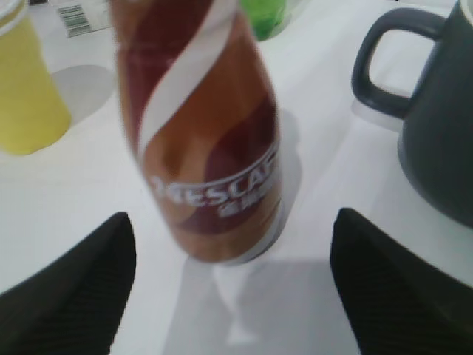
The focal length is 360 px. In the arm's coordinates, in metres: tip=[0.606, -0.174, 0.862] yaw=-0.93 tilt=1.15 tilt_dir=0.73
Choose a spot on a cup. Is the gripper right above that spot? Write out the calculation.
Cup: pixel (35, 116)
Spot straight below the gripper: (245, 272)
Offset right in the image ≈ -0.114 m
Offset up in the image ≈ 0.098 m
Image right, in the arm's axes = (cos(yaw), sin(yaw)) = (cos(-0.93), sin(-0.93)) = (0.598, -0.802)
Image up, in the arm's axes = (-sin(yaw), cos(yaw)) = (0.802, 0.598)
Move = offset right * image right + offset up * image up = -0.114 * (0.598, -0.802) + 0.098 * (0.802, 0.598) = (0.010, 0.150) m
Goal = tip + move = (0.606, -0.174) + (0.010, 0.150) = (0.616, -0.024) m
Length of the move = sqrt(0.010^2 + 0.150^2) = 0.150 m
Lined up (within 0.02 m)? 0.150 >= 0.02, so no
